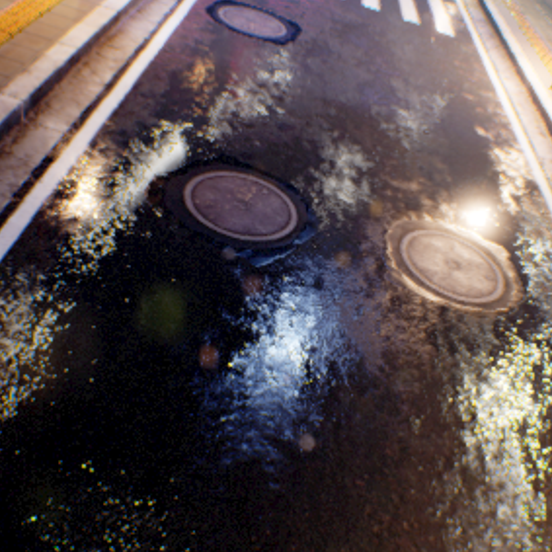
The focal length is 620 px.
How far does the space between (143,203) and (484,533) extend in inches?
141

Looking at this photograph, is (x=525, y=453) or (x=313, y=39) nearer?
(x=525, y=453)

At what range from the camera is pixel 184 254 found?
496 cm

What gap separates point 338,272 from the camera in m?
5.31

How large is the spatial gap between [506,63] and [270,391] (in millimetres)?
9850

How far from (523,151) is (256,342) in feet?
19.3

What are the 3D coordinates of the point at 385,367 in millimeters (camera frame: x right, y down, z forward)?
(816, 674, 4578)

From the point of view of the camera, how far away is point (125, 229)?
5.00 m

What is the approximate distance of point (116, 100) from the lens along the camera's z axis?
653 centimetres

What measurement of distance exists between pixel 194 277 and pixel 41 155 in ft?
6.10

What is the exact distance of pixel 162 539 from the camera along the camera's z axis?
322cm

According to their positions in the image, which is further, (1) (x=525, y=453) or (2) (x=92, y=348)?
(1) (x=525, y=453)

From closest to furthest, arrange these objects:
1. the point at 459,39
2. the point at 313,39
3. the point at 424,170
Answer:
the point at 424,170 → the point at 313,39 → the point at 459,39

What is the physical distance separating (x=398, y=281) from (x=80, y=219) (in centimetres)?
269

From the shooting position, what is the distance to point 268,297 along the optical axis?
483 cm

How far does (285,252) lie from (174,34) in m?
4.46

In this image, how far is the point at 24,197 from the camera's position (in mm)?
4973

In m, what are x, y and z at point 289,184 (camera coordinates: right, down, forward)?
(0.15, -0.91, 6.18)

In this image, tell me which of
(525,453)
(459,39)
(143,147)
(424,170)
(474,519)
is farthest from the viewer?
(459,39)

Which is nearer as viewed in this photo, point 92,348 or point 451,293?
point 92,348

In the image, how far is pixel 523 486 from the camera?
4.07 m

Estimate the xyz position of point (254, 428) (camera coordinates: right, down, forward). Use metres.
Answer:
(-0.12, 0.94, 3.88)

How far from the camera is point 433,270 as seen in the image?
5.71 meters
